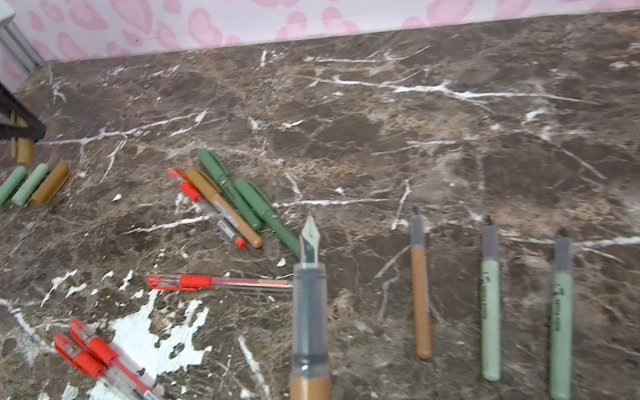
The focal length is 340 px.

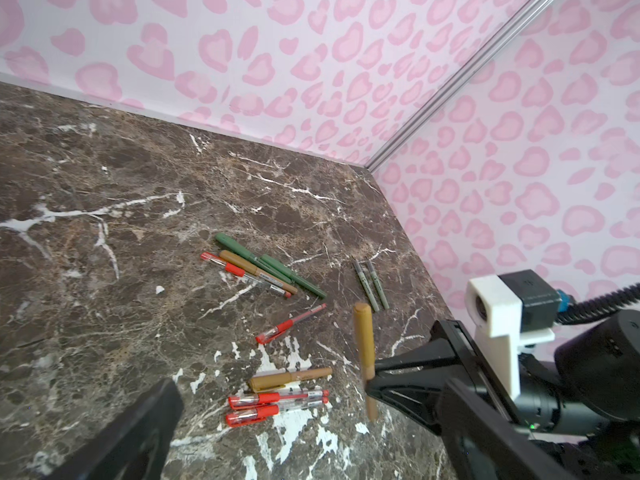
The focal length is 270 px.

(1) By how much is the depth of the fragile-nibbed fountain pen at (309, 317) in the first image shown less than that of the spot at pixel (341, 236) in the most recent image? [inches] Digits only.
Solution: 21.1
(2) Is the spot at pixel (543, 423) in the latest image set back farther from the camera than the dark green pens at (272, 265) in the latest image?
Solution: nope
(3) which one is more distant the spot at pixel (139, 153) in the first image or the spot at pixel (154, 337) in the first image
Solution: spot at pixel (139, 153) in the first image
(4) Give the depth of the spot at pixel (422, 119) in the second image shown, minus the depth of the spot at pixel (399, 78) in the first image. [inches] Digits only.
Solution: 16.6
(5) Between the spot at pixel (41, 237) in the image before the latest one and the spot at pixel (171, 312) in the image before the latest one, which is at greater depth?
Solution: spot at pixel (41, 237) in the image before the latest one
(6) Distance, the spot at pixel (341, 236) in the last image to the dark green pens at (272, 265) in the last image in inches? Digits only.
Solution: 9.4
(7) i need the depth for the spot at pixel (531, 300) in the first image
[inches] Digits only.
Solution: 9.9
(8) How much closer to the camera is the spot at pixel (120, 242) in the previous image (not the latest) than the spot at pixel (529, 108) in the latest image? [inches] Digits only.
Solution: 13.7
